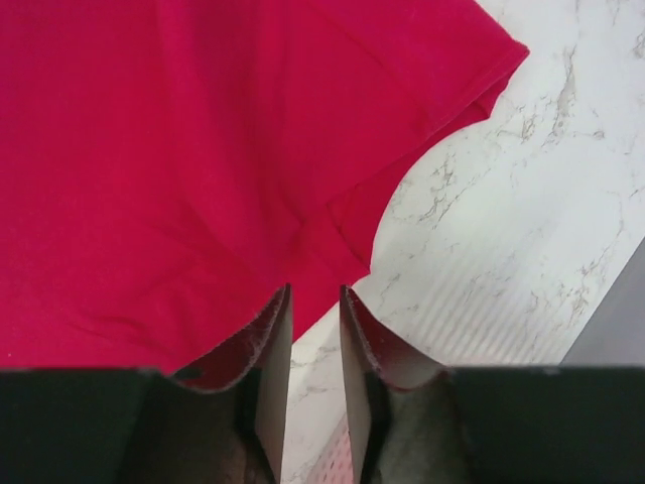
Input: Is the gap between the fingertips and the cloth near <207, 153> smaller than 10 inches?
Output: yes
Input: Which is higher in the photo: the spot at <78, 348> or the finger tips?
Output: the finger tips
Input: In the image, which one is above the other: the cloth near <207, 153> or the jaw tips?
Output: the cloth near <207, 153>
